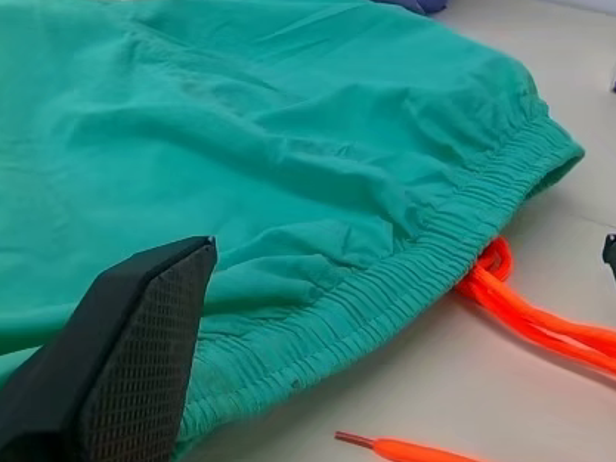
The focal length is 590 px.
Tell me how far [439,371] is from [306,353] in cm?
4.2

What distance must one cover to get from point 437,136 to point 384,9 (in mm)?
143

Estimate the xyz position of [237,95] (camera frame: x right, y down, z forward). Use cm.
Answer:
(-3.4, -6.6, 28.2)

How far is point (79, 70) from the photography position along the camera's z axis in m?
0.287

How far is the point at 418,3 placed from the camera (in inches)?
17.89

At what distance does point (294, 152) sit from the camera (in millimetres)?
227

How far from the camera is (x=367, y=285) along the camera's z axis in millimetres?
177

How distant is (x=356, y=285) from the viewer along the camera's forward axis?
0.578 ft

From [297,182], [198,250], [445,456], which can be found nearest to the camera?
[198,250]

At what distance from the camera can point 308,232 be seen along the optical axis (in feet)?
0.624

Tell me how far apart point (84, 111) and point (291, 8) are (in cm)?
16.2

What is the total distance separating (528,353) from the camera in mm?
181

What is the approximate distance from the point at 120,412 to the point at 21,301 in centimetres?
12.5

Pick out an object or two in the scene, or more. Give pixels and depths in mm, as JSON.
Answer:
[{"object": "orange drawstring", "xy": [550, 334], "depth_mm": 188}]

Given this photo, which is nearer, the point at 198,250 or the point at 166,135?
the point at 198,250

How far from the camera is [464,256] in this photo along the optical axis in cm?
19.4

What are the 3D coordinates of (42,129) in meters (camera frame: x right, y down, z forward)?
(-0.111, -0.043, 0.249)

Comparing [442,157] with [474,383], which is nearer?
[474,383]
